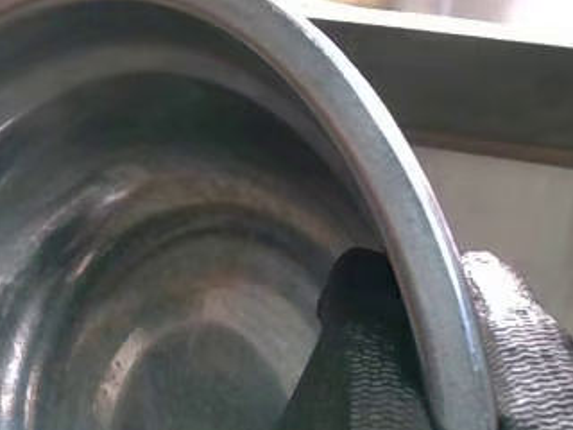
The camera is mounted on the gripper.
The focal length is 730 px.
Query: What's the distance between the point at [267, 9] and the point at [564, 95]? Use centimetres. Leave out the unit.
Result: 46.7
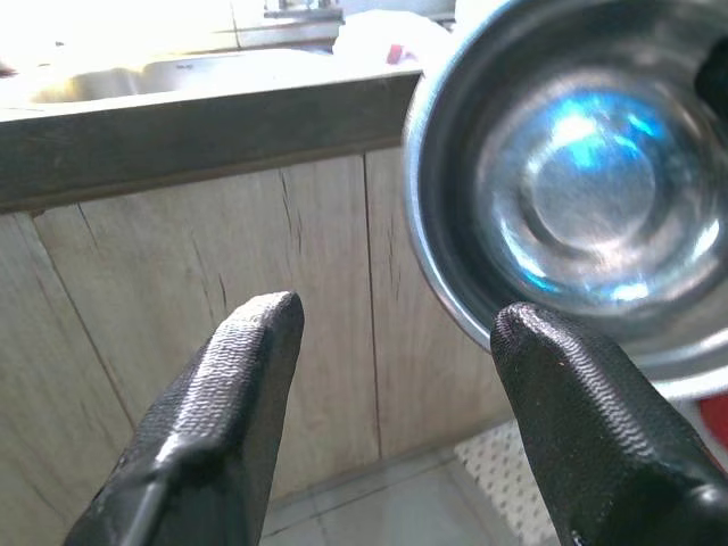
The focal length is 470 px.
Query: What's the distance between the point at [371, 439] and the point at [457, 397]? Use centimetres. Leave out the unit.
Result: 19.6
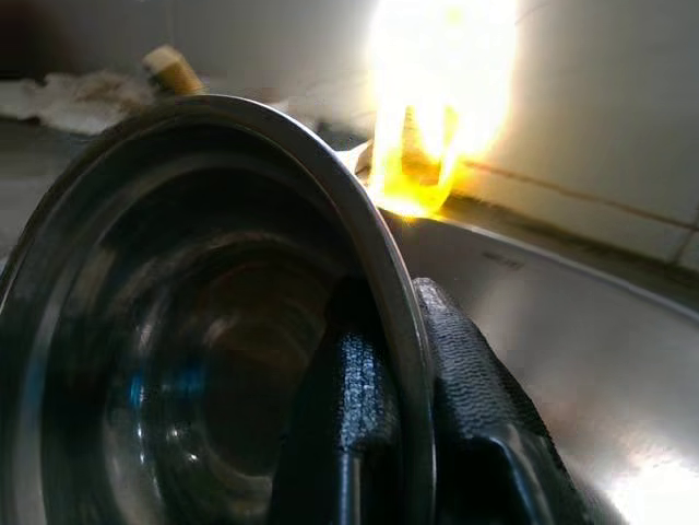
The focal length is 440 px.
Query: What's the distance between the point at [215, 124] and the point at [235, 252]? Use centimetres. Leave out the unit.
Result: 4.9
